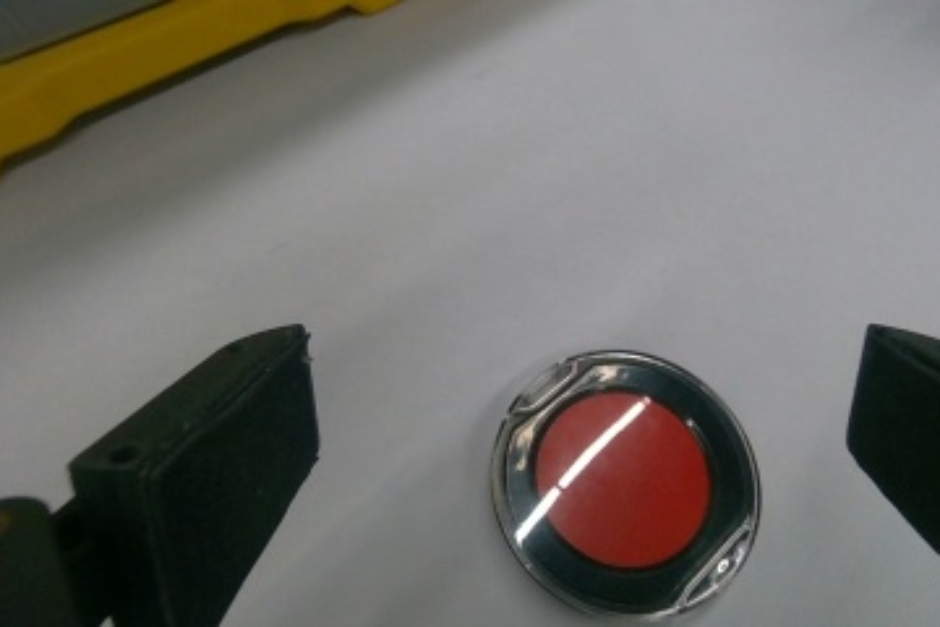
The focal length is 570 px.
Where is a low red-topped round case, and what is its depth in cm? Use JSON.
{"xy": [622, 476], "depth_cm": 13.2}
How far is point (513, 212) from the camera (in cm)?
18.1
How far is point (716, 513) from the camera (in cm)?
12.9
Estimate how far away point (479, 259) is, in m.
0.17
